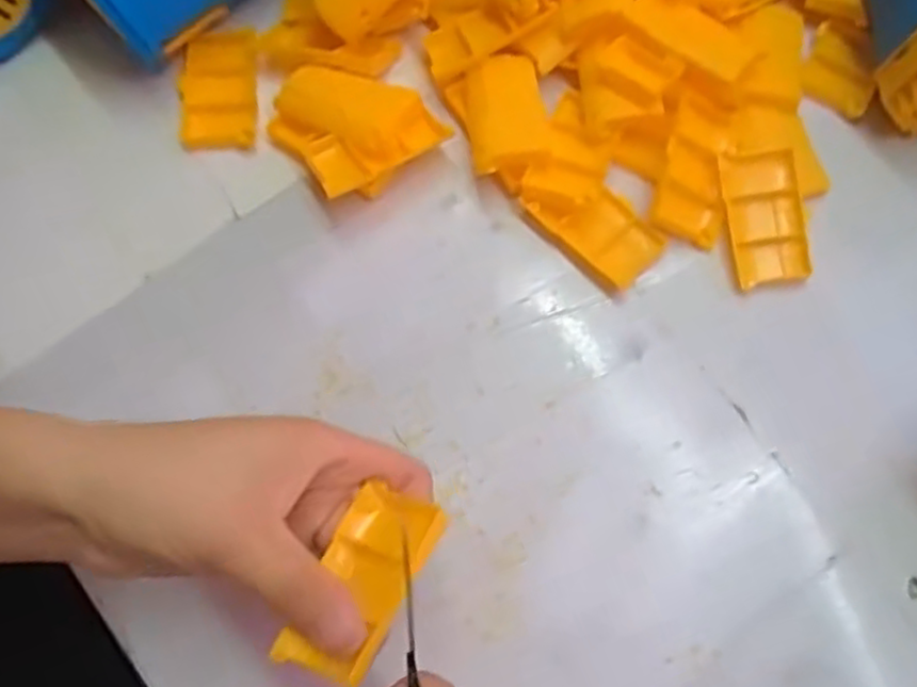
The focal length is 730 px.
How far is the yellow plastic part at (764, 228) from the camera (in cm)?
34.8
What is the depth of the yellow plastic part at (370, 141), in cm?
35.5
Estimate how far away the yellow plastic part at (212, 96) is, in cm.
36.0
